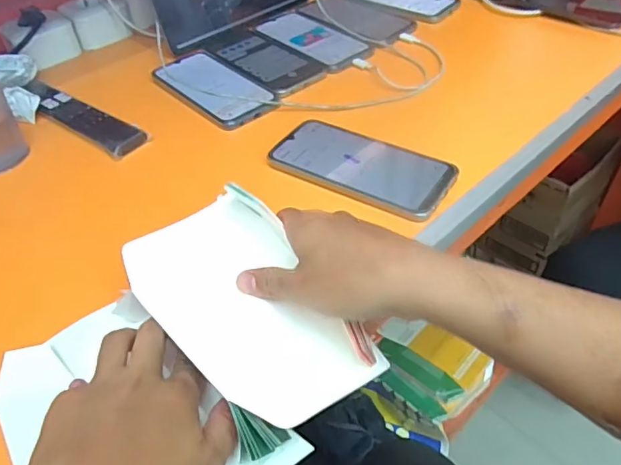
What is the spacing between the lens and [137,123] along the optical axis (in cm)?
57.0

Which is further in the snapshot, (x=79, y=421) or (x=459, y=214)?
(x=459, y=214)

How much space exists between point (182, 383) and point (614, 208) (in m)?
1.151

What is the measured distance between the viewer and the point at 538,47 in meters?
0.654

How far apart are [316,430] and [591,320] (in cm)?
65.4

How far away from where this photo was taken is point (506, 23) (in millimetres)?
696

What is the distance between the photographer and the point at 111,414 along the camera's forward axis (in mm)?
254

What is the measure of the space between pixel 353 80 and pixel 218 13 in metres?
0.253

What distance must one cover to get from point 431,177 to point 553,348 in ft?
0.764

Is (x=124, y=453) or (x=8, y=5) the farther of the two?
(x=8, y=5)

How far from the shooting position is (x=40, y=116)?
0.594 metres

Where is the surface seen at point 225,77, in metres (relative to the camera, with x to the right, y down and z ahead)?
(-0.103, -0.188, 0.623)

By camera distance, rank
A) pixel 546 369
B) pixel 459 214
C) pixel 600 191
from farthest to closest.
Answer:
pixel 600 191, pixel 459 214, pixel 546 369

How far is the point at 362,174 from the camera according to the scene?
0.480 m

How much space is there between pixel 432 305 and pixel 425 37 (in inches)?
20.46

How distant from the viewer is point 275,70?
2.094ft

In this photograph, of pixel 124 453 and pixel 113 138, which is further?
pixel 113 138

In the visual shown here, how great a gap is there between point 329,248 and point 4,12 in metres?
0.640

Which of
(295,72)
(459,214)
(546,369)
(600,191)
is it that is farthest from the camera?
(600,191)

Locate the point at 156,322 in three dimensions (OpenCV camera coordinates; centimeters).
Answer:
(-9.8, 5.8, 32.5)

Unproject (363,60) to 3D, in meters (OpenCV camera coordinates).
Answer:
(0.067, -0.217, 0.647)

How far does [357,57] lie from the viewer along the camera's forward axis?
0.652m

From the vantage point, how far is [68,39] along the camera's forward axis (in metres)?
0.704
